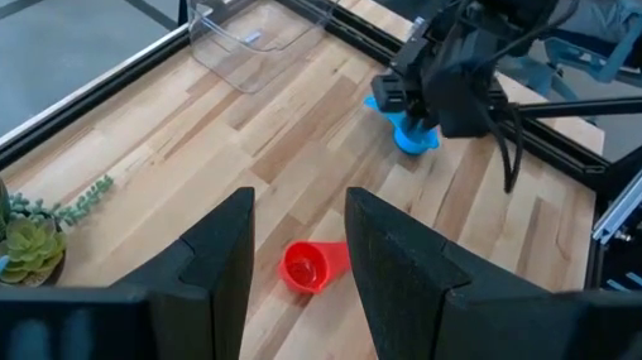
end effector line-up move for the red cup: 4.6 cm right, 27.1 cm down
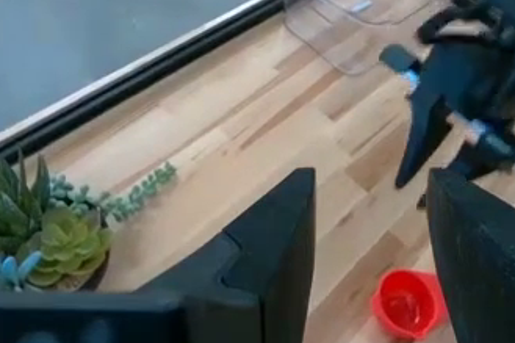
end effector line-up move for the red cup @ (407, 303): 6.2 cm right, 29.7 cm down
